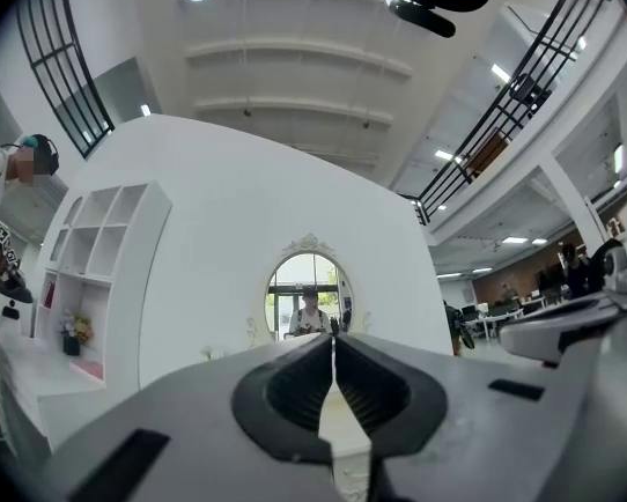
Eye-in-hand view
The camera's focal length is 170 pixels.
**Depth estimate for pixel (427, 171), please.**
I'd estimate 4744mm.

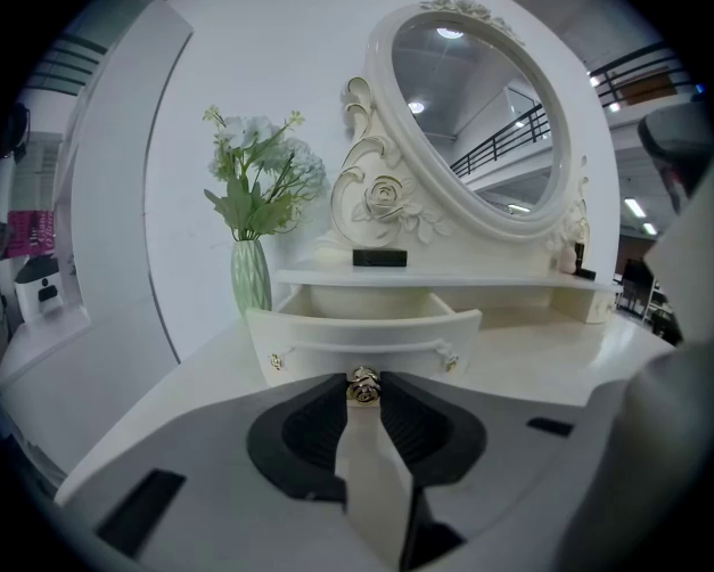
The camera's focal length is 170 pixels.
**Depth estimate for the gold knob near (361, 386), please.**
I'd estimate 100mm.

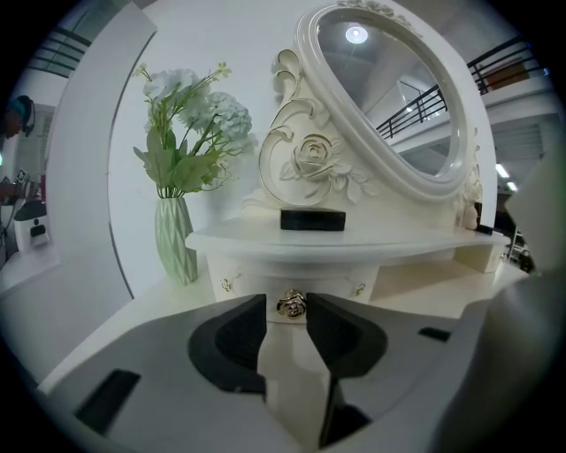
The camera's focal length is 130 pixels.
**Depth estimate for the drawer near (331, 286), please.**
I'd estimate 101mm.

